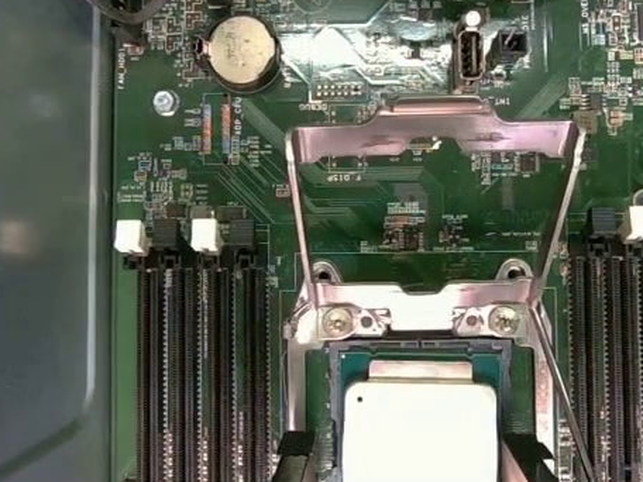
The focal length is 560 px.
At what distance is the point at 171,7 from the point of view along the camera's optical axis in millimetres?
169

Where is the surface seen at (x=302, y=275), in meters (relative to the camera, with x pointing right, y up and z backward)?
(-0.005, -0.010, -0.165)

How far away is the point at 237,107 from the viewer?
16.7 cm

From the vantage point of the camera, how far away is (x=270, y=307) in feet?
0.54

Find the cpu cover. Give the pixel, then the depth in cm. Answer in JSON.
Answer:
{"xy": [432, 131], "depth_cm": 11.0}

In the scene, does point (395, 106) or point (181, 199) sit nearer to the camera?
point (395, 106)

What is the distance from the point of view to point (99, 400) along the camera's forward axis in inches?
6.52

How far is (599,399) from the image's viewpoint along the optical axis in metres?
0.15

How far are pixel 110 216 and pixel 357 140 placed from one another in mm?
90

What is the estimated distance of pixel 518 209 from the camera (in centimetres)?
15.9

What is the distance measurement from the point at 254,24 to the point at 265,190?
48 mm

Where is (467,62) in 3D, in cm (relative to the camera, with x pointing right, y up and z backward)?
(4.0, 4.9, -15.0)

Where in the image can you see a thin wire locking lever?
(564,402)

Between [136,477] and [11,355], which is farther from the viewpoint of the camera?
[136,477]

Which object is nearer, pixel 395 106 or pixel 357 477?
pixel 395 106

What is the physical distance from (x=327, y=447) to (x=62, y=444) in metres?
0.07

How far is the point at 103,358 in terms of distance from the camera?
0.546ft

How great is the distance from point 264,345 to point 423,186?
0.214ft

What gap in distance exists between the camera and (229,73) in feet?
0.53
